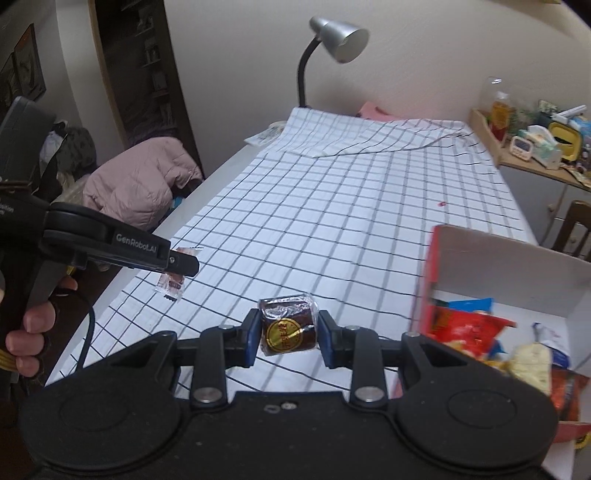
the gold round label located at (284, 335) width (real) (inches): 0.7
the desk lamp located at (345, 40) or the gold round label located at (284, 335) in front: gold round label
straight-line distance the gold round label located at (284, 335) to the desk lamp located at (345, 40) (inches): 29.9
